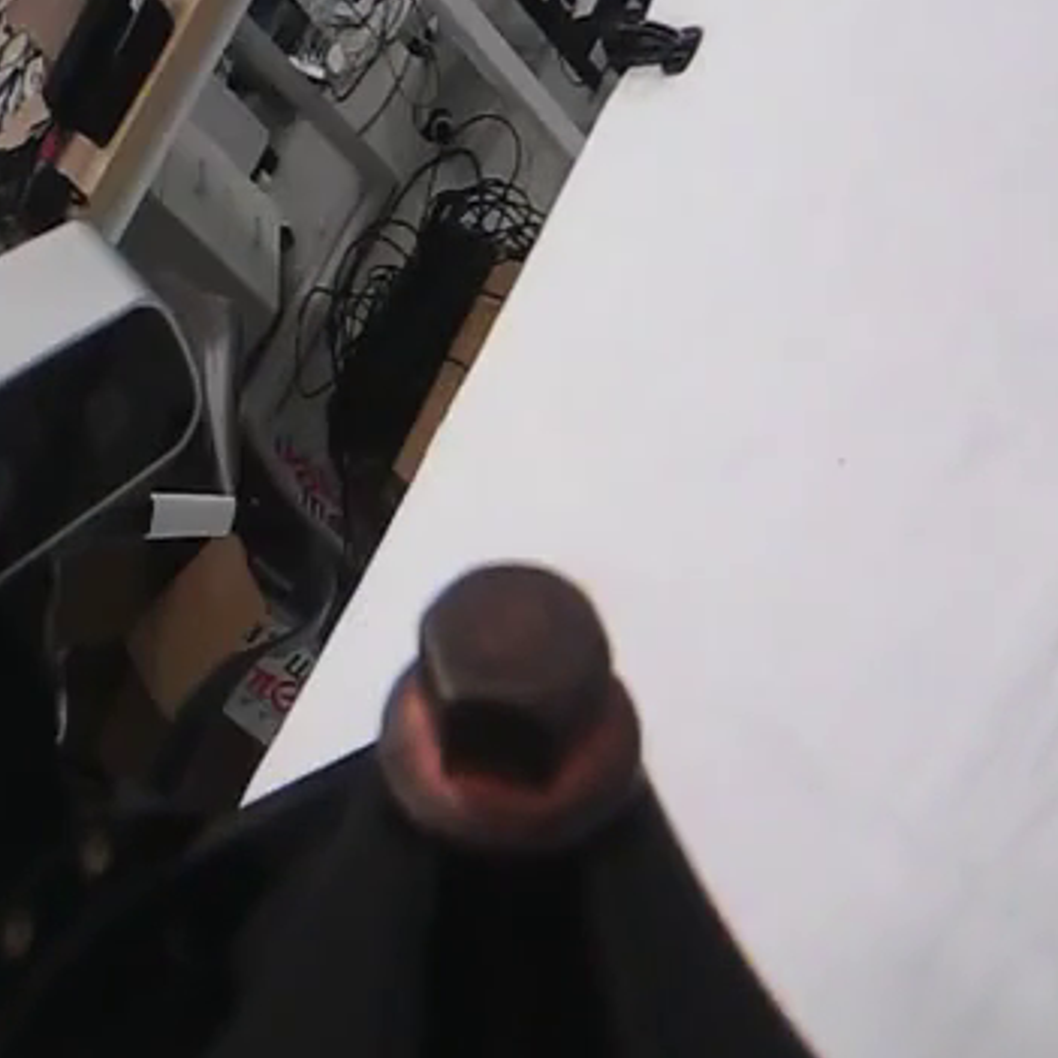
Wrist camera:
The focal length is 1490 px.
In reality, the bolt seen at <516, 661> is 1.2 cm wide.
